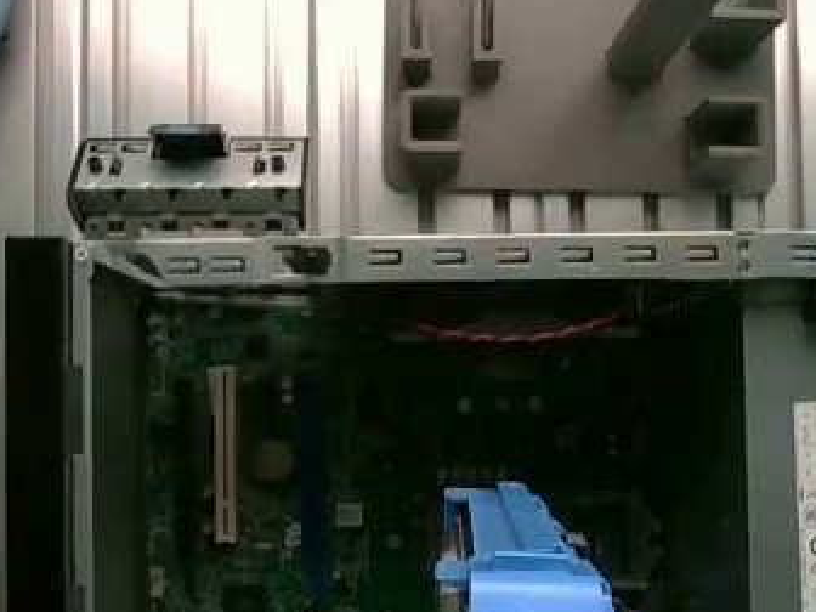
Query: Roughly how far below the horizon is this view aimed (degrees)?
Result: ~85 deg
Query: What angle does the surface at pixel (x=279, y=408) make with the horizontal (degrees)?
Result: ~4 deg
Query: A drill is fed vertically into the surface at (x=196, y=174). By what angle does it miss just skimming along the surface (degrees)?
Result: ~68 deg
